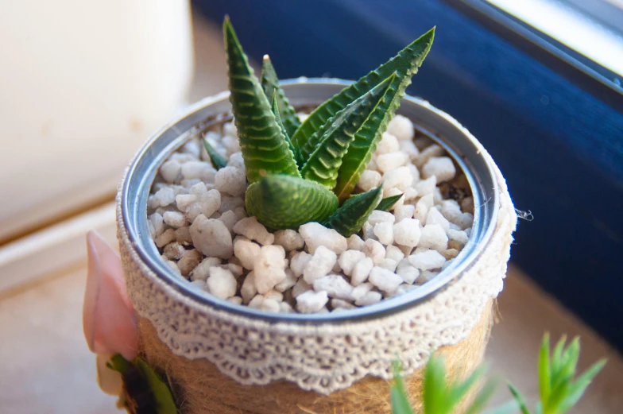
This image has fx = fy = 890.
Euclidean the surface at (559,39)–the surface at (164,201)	11.7cm
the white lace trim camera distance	16.4cm
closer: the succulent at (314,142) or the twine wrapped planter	The twine wrapped planter
